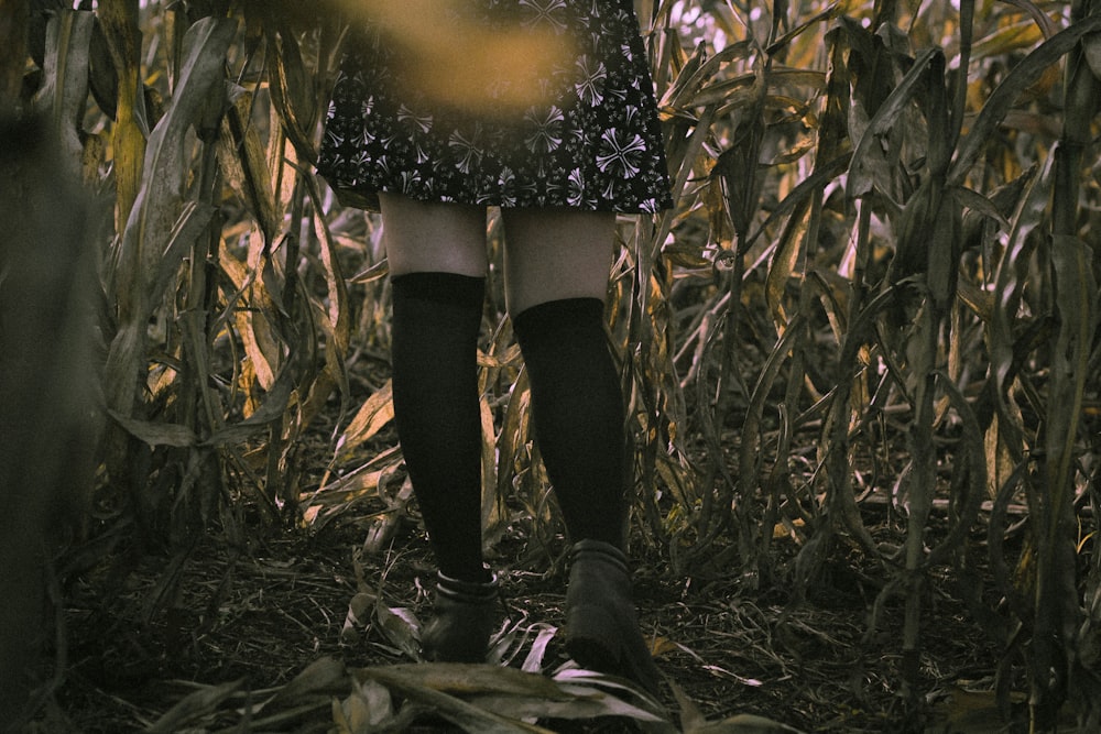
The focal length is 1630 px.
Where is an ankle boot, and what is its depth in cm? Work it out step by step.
Position in the image: (606, 616)
Endpoints: (581, 540), (652, 693)
Size in the image = √((652 - 581)² + (693 - 540)²) = 169 px
Real size ≈ 21.2 cm
Distance = focal length · real size / size in the image = 1630 · 21.2 / 169 = 204.5 cm
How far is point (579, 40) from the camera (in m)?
2.037
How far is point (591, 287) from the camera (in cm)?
211.0
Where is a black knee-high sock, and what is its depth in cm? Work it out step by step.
Position in the image: (442, 409)
Endpoints: (431, 273), (455, 577)
Size in the image = √((455 - 431)² + (577 - 273)²) = 305 px
Real size ≈ 38.7 cm
Distance = focal length · real size / size in the image = 1630 · 38.7 / 305 = 206.8 cm
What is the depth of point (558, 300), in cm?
208.8
